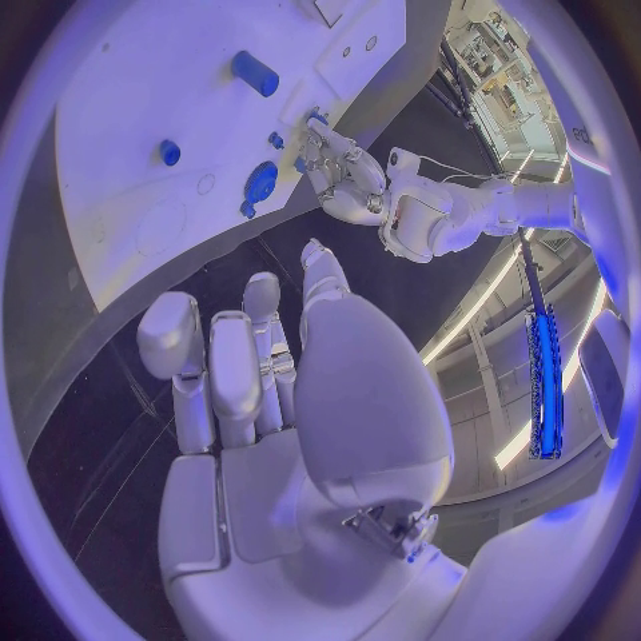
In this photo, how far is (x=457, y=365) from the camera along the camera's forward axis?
6.904ft

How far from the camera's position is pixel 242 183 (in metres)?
0.211

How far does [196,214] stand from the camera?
0.176 m

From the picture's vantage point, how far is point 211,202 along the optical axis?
0.185m

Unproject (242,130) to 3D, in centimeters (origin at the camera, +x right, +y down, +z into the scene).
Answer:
(-7.4, -15.6, 13.5)

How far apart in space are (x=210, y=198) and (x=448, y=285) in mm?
1343

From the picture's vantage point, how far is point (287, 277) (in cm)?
87.8

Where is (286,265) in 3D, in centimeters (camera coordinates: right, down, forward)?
(-14.2, -22.6, 88.6)

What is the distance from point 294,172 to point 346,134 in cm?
16.5

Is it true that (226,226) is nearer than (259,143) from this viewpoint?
No

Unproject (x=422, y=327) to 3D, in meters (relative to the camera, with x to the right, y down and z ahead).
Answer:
(0.767, 0.040, 1.141)

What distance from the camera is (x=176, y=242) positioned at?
17.6cm

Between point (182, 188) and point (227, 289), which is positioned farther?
point (227, 289)

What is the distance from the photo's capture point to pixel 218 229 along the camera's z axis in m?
0.242

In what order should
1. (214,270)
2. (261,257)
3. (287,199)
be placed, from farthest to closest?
(261,257) > (214,270) > (287,199)

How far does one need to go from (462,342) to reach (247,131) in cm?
294.3

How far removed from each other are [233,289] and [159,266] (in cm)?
56.8

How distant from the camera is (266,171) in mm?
218

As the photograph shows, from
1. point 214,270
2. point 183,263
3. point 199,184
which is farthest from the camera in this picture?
point 214,270

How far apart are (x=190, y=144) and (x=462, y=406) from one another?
3.040 metres

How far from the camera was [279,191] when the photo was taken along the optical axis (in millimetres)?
326

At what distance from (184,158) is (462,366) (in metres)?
3.025

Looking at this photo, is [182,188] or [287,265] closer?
[182,188]
